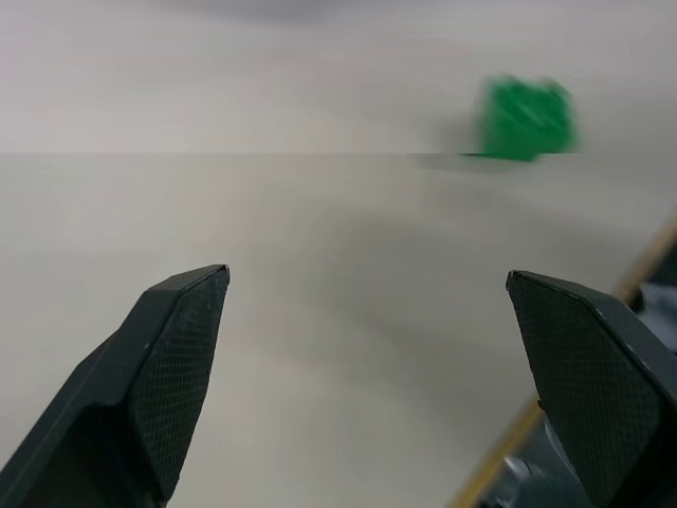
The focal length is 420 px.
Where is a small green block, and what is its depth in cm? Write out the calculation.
Location: (525, 116)
Endpoints: (480, 115), (573, 125)
Size in the image = √((573 - 480)² + (125 - 115)²) = 94 px
Real size ≈ 3.9 cm
Distance = focal length × real size / size in the image = 420 × 3.9 / 94 = 17.4 cm
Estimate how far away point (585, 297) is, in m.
0.073
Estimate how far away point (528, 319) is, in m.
0.093
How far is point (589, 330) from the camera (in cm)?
7.0
